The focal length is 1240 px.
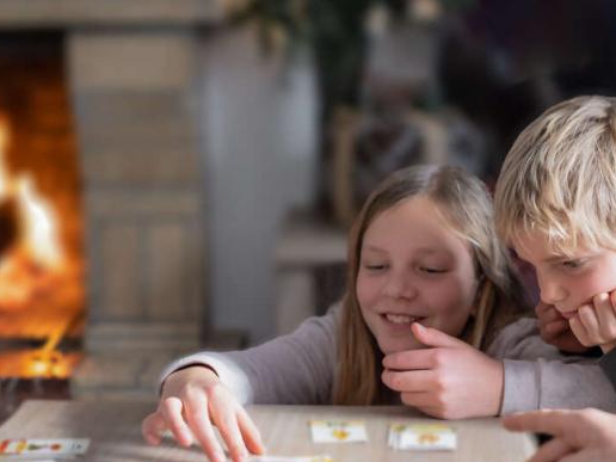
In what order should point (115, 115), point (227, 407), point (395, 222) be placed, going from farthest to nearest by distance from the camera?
point (115, 115) > point (395, 222) > point (227, 407)

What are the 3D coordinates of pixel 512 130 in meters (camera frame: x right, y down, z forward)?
(0.62, -0.30, 3.76)

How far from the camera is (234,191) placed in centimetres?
399

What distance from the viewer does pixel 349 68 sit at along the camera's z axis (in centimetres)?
379

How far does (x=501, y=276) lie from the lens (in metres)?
1.89

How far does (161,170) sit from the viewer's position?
3.75m

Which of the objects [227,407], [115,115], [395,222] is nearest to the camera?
[227,407]

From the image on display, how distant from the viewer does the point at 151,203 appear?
12.4 ft

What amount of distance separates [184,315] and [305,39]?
92 centimetres

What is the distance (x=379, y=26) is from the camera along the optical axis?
3.74 metres

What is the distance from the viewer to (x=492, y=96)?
3788mm

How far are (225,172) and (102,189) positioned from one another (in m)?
0.42

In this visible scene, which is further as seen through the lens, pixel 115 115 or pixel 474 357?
pixel 115 115

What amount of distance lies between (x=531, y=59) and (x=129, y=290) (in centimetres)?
142

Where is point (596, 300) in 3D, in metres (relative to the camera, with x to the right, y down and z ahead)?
(0.37, 0.09, 1.60)

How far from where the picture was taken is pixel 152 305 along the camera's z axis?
3805mm

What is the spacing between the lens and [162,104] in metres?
3.71

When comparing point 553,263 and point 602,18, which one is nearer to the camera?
point 553,263

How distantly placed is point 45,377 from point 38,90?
1103mm

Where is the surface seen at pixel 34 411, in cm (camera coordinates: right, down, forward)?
(-37, 24, 166)

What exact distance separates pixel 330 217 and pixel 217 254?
0.41 metres

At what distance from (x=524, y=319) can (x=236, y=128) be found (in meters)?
2.17

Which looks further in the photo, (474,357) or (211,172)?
(211,172)
